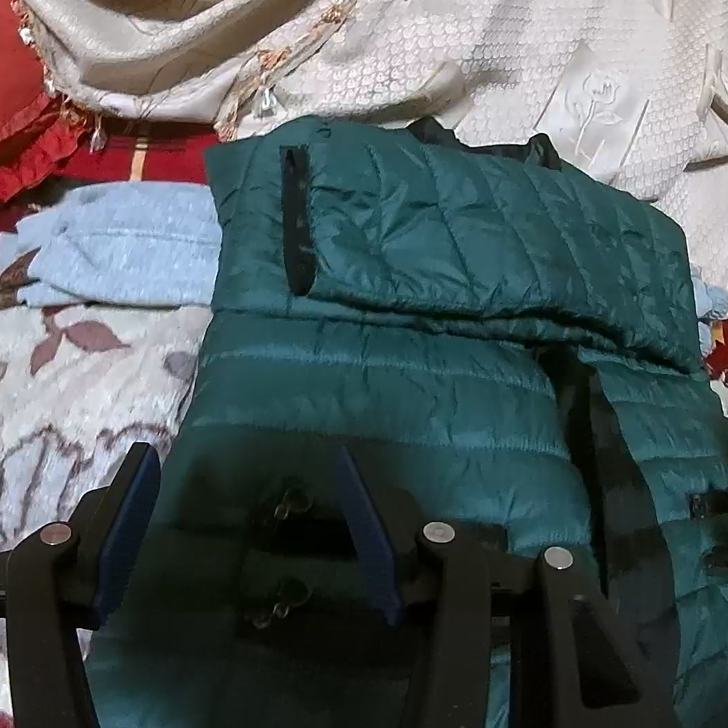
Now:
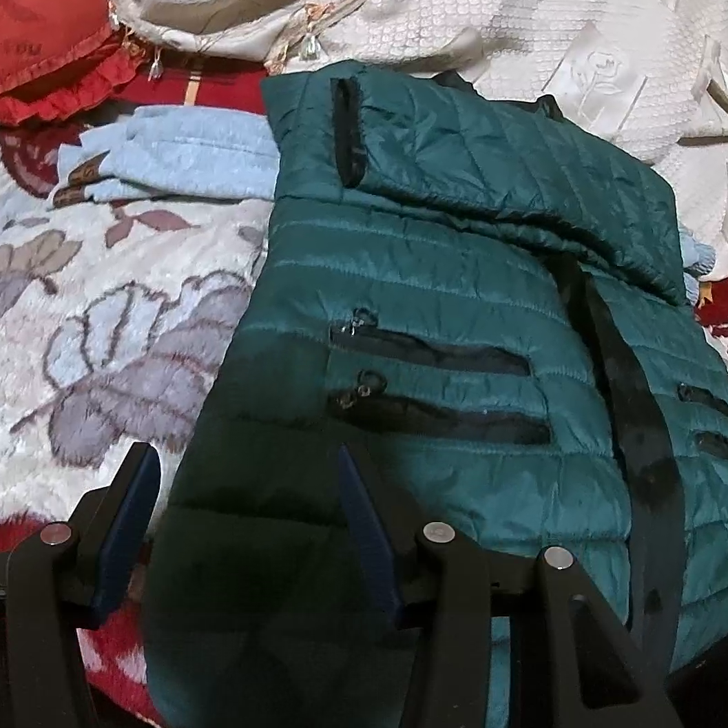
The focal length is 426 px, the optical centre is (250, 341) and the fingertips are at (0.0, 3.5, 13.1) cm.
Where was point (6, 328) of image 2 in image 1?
out of view
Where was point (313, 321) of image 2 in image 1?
[231, 513]
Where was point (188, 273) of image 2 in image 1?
[104, 422]
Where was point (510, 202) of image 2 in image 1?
[499, 298]
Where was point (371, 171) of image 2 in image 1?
[322, 276]
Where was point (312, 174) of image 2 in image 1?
[254, 279]
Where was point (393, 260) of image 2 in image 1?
[343, 404]
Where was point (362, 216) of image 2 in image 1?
[311, 335]
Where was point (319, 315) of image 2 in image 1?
[239, 501]
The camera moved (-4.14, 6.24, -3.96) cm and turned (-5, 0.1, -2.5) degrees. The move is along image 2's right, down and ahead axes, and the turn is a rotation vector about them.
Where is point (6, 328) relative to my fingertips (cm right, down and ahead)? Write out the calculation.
Same point in image 1: out of view, so can't triangulate
Depth by eye ≈ 23.7 cm
Right of the camera ≈ -15.4 cm
Down from the camera ≈ -0.9 cm
Offset = (right, down, depth) - fingertips = (-15.4, -0.9, 23.7) - (0.0, 3.5, 13.1) = (-15.4, -4.4, 10.6) cm
Between the fingers? no
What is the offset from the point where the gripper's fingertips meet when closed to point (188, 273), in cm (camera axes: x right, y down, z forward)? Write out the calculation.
Same point in image 1: (104, 422)
Lens distortion: small
Corrected for the turn = (104, 422) rotated by (5, -0.1, 2.5) degrees = (102, 378)
Disparity in y = 378 - 273 = 105 px
Pixels from centre = 378 - 341 = 37 px
Depth = (focal length × move down - pixels from centre × move ahead) / disparity = (426 × 6.24 - 37 × (-3.96)) / 105 = (2658.24 - (-146.52)) / 105 = 2804.76 / 105 = 26.7 cm
Right of the camera ≈ -4.0 cm
Down from the camera ≈ -4.4 cm
Offset = (right, down, depth) - fingertips = (-4.0, -4.4, 26.7) - (0.0, 3.5, 13.1) = (-4.0, -7.9, 13.6) cm
Between the fingers? no
